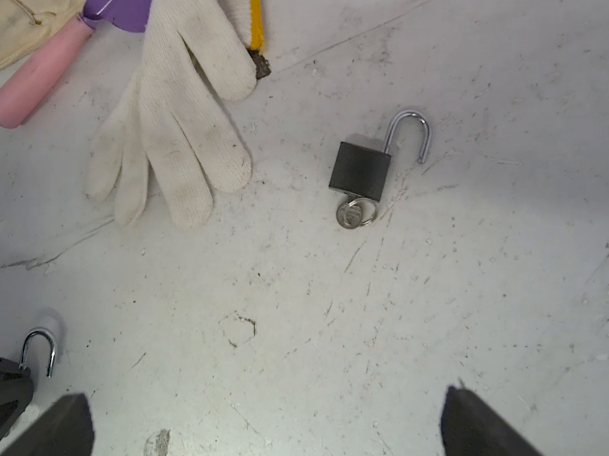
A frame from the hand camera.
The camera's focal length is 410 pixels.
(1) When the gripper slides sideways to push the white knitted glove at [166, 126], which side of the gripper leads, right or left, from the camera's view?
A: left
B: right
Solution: A
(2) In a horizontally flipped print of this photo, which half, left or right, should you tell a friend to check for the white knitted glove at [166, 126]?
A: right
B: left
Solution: A
